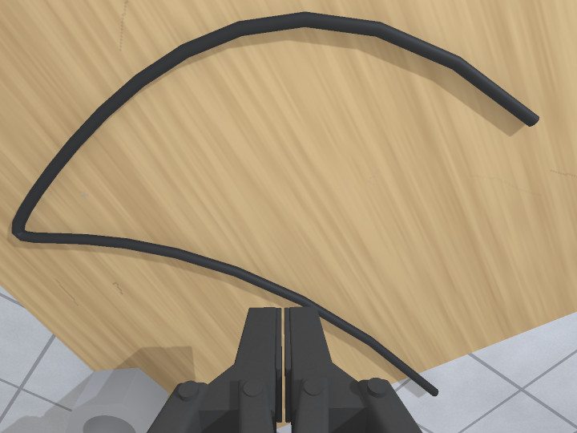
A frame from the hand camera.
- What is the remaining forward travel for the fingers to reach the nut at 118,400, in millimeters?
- 21mm
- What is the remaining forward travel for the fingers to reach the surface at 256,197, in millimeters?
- 38mm
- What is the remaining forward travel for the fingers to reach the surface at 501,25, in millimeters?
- 35mm
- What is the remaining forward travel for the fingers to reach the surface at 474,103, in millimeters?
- 36mm
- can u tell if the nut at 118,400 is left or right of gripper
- left
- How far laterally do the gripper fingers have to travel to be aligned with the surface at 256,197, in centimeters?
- 1.0cm to the left
